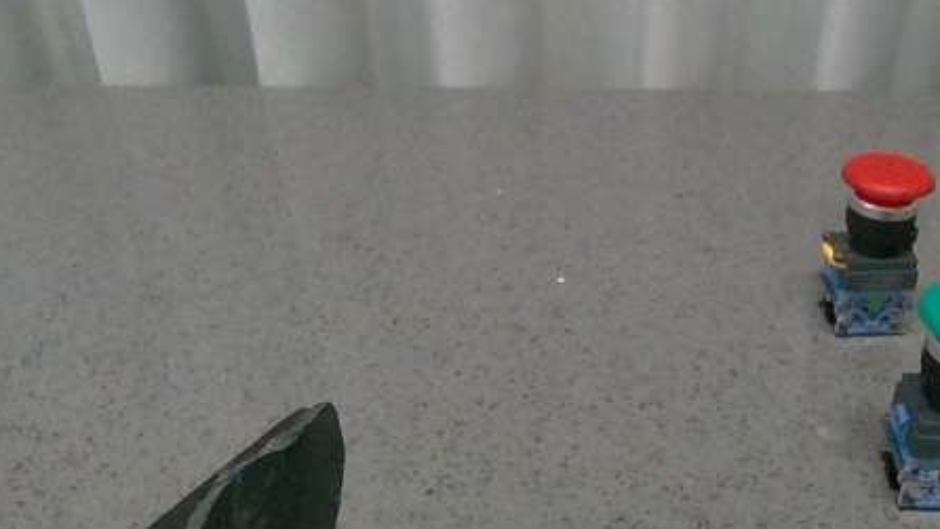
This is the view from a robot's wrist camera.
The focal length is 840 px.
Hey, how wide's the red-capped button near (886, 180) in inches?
It measures about 1.4in.

